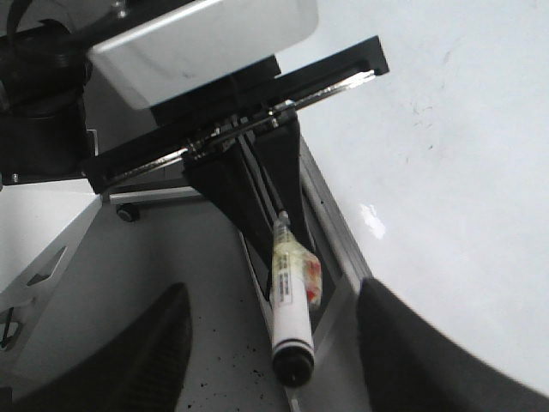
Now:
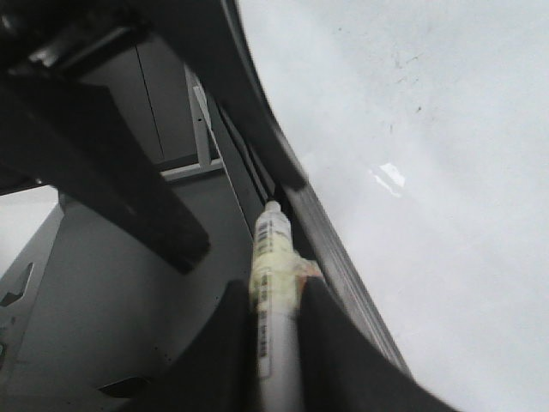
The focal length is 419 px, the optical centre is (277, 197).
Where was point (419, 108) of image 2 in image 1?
[431, 146]
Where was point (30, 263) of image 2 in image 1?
[63, 247]
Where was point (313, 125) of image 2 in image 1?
[339, 152]
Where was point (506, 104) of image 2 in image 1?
[501, 149]
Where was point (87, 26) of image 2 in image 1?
moved
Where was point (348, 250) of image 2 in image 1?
[364, 254]
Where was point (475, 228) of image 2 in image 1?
[471, 242]
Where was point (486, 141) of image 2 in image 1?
[484, 176]
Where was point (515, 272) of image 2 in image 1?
[500, 277]
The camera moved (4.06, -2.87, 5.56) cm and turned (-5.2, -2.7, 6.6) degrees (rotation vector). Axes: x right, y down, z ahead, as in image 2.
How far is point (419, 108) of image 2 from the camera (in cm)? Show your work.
Same point in image 1: (431, 146)
Lens distortion: small
With the camera's turn undone = (431, 146) rotated by (5.2, 2.7, -6.6) degrees = (447, 86)
Disparity in x = 447 - 419 = 28 px
Pixels from centre = 447 - 277 = 170 px
Depth = (focal length · move right - pixels from centre · move ahead) / disparity = (419 · 4.06 - 170 · 5.56) / 28 = (1701.14 - 945.2) / 28 = 755.94 / 28 = 27.0 cm
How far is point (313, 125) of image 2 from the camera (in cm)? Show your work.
Same point in image 1: (339, 152)
Lens distortion: small
With the camera's turn undone = (339, 152) rotated by (5.2, 2.7, -6.6) degrees = (352, 104)
Disparity in x = 352 - 313 = 39 px
Pixels from centre = 352 - 277 = 75 px
Depth = (focal length · move right - pixels from centre · move ahead) / disparity = (419 · 4.06 - 75 · 5.56) / 39 = (1701.14 - 417) / 39 = 1284.14 / 39 = 32.9 cm
